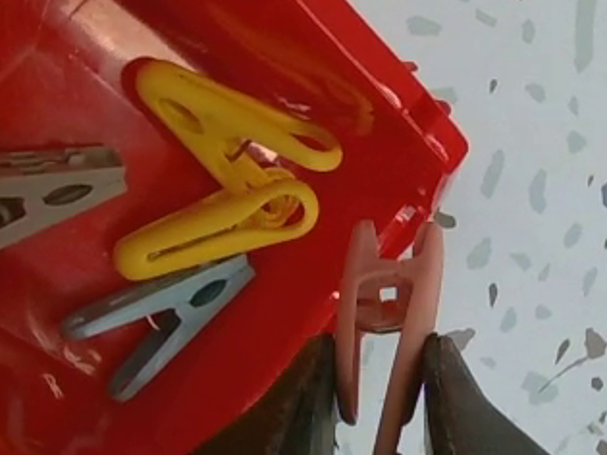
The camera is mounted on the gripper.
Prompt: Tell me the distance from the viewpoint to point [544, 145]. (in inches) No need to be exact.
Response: Around 12 inches.

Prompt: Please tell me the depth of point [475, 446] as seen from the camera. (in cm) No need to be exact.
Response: Around 9 centimetres.

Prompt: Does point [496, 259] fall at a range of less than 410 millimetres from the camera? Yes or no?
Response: Yes

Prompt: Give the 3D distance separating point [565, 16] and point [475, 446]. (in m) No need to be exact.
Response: Roughly 0.24 metres in a straight line.

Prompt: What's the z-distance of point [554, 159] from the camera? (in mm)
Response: Close to 300 millimetres.

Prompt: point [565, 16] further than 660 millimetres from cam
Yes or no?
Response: No

